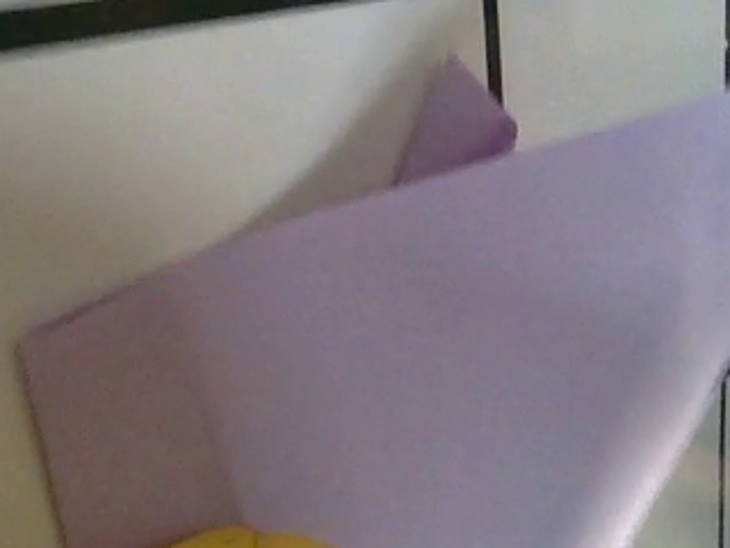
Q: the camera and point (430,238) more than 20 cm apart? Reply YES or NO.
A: NO
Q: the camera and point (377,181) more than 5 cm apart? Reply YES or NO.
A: YES
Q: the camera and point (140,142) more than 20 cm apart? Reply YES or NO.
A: NO
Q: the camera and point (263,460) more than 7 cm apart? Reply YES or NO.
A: YES
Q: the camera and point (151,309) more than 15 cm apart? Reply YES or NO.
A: NO
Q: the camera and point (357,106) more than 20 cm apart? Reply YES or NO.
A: NO
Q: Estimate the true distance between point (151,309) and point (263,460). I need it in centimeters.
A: 2.3
